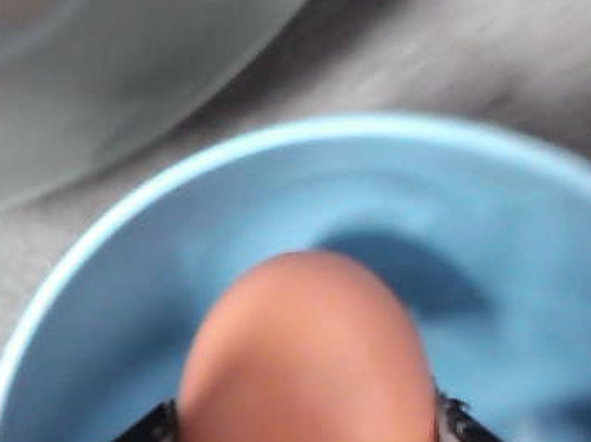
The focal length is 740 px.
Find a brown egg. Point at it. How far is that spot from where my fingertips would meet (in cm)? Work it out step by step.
Where the fingertips would meet: at (307, 420), depth ≈ 13.4 cm
Brown egg: at (307, 390), depth ≈ 11.0 cm
Ahead = object depth - fingertip depth = 11.0 - 13.4 = -2.4 cm
Right of the fingertips ≈ 0.0 cm
Down from the fingertips ≈ -0.9 cm
Distance = sqrt(ahead^2 + right^2 + down^2) = sqrt((-2.4)^2 + 0.0^2 + (-0.9)^2) = 2.6 cm
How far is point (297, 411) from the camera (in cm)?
11.0
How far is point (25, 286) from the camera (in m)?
0.18
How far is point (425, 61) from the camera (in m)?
0.16
